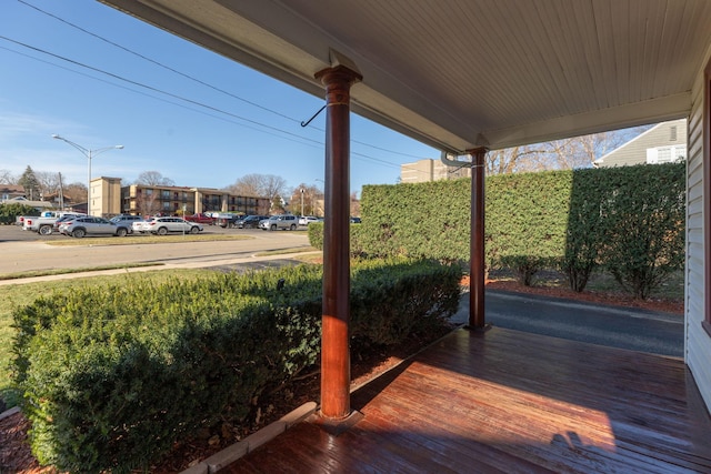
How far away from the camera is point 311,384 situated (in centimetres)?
268

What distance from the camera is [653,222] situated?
567cm

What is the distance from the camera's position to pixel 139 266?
30.5ft

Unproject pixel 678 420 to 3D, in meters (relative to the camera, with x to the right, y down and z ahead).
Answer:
(2.17, 1.23, 2.20)

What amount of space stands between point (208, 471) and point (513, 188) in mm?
7328

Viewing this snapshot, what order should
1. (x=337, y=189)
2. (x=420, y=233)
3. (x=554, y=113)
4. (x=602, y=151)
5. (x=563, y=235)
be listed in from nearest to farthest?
(x=337, y=189)
(x=554, y=113)
(x=563, y=235)
(x=420, y=233)
(x=602, y=151)

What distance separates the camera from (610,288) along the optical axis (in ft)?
22.9

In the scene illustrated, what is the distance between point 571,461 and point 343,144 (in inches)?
89.4

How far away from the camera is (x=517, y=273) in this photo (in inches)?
305

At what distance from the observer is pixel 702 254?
2.54 m

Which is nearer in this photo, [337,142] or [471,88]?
[337,142]

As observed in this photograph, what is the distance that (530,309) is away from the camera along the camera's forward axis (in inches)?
221

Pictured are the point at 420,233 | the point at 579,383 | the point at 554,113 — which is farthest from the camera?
the point at 420,233

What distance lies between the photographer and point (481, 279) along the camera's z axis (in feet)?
14.0

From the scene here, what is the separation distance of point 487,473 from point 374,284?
1.55 meters

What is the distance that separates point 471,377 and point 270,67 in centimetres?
290

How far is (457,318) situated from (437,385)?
8.44ft

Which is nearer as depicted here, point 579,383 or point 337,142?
point 337,142

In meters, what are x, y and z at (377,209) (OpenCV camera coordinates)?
(0.64, -0.82, 9.60)

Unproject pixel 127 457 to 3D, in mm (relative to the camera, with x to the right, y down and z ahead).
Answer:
(-1013, 981, 1452)

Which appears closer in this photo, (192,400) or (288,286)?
(192,400)

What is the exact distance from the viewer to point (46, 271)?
26.9 ft

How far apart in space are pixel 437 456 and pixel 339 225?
4.80 ft
